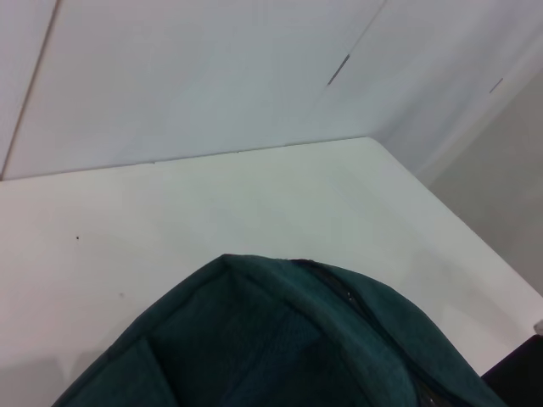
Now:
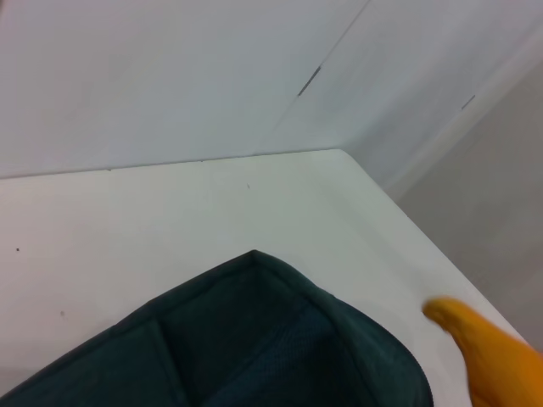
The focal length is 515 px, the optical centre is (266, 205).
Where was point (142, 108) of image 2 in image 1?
[183, 104]
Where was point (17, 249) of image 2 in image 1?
[77, 237]
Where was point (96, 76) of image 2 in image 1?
[142, 75]
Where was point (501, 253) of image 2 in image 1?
[536, 235]
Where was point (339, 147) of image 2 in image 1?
[369, 135]
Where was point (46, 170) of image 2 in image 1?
[97, 166]
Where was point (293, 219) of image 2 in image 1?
[328, 205]
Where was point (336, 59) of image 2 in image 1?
[363, 47]
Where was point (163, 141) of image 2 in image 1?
[202, 134]
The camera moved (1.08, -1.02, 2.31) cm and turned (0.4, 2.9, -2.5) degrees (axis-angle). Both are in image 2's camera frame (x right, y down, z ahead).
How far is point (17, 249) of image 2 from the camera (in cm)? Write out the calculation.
Match in image 1: (77, 237)
Lens distortion: small
Corrected for the turn = (77, 237) rotated by (-0.4, -2.9, 2.5) degrees = (45, 232)
Parallax in x = 45 - 17 = 28 px
Pixels from centre = 45 - 266 = -221 px
Depth = (focal length · move right - pixels from centre · move ahead) / parallax = (515 · 1.08 - (-221) · 2.31) / 28 = (556.2 - (-510.51)) / 28 = 1066.71 / 28 = 38.1 cm
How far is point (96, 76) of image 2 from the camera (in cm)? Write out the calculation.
Match in image 1: (142, 75)
Lens distortion: small
Corrected for the turn = (142, 75) rotated by (-0.4, -2.9, 2.5) degrees = (120, 71)
Parallax in x = 120 - 96 = 24 px
Pixels from centre = 120 - 266 = -146 px
Depth = (focal length · move right - pixels from centre · move ahead) / parallax = (515 · 1.08 - (-146) · 2.31) / 24 = (556.2 - (-337.26)) / 24 = 893.46 / 24 = 37.2 cm
